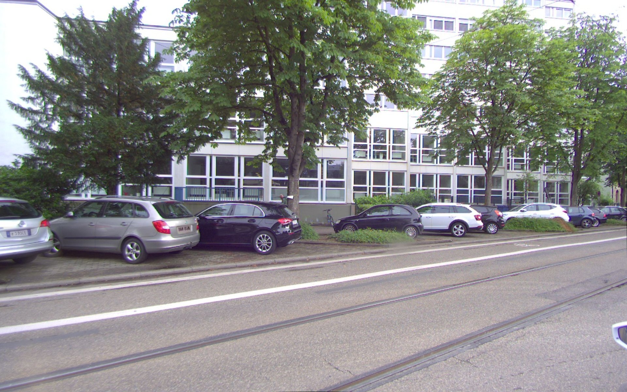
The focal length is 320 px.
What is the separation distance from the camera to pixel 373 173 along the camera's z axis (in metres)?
34.9

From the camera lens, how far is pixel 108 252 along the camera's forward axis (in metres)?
8.39

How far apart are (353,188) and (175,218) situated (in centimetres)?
2728

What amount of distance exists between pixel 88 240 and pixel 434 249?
9.49m

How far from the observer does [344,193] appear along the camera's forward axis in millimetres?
21948

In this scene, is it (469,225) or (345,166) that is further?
(345,166)

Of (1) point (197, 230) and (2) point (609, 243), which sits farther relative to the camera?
(2) point (609, 243)

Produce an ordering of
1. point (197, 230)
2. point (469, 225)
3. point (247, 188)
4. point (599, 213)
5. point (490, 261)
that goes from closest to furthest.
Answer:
point (490, 261) < point (197, 230) < point (469, 225) < point (247, 188) < point (599, 213)

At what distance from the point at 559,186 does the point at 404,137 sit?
83.8 feet

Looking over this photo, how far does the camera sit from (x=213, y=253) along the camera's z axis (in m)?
8.58

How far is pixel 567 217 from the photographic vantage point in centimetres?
1901

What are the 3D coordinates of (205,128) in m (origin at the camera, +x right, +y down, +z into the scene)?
(-4.34, -2.65, 12.68)

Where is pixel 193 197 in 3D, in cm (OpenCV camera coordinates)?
(-789, -8, 2071)

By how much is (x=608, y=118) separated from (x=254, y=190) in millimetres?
30497

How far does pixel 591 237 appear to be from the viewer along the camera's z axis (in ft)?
45.5

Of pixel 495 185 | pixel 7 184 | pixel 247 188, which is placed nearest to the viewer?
pixel 7 184

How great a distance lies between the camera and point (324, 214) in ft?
67.2

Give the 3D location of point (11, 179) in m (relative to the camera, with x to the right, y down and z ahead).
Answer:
(-10.72, -0.62, 11.31)

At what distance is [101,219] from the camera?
759 centimetres

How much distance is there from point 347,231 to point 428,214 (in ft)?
18.2

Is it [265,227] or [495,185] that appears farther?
[495,185]

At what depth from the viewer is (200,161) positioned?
2562 centimetres

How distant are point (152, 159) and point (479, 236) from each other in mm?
13958
